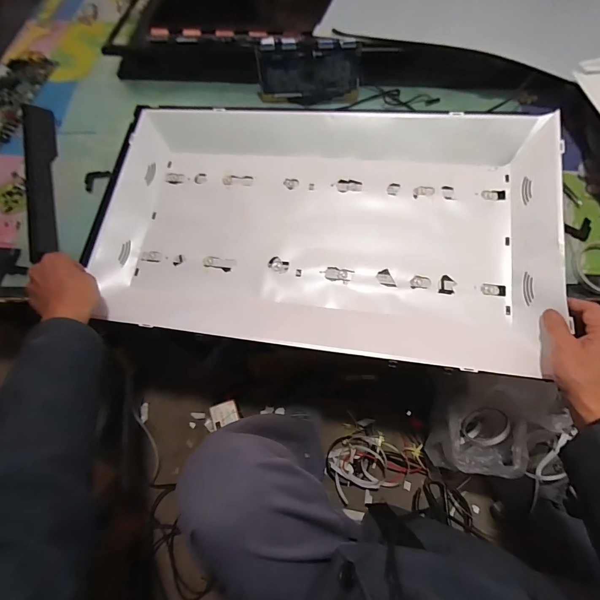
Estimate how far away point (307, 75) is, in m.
0.650
